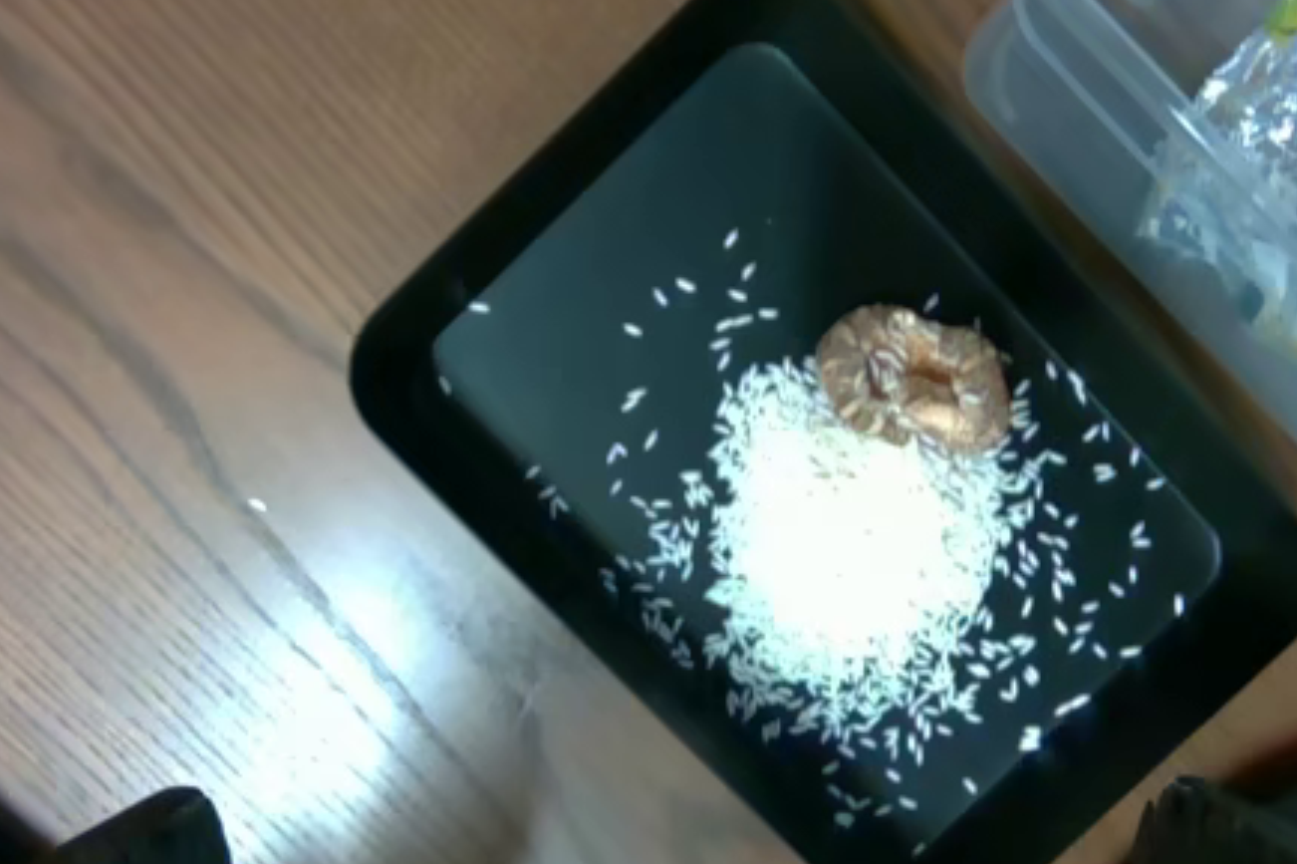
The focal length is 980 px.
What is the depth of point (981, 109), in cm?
32.0
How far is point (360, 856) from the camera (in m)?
0.345
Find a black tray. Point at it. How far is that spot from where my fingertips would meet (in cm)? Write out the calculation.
Where the fingertips would meet: at (675, 835), depth ≈ 9.5 cm
Black tray: at (760, 130), depth ≈ 31.8 cm
Ahead = object depth - fingertip depth = 31.8 - 9.5 = 22.3 cm
Right of the fingertips ≈ 2.5 cm
Down from the fingertips ≈ -15.2 cm
Straight-line distance = √(ahead² + right² + down²) = √(22.3² + 2.5² + (-15.2)²) = 27.1 cm
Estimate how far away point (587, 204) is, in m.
0.319
